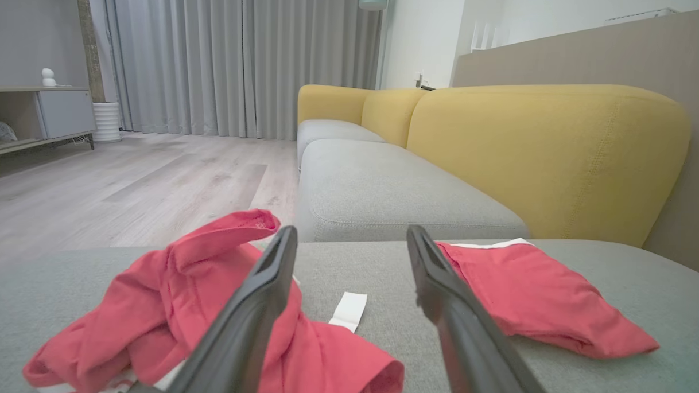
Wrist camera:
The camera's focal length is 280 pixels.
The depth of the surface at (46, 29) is 2134 millimeters.
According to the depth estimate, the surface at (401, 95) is 1830 millimeters from the camera.
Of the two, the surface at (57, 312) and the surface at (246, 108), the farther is the surface at (246, 108).
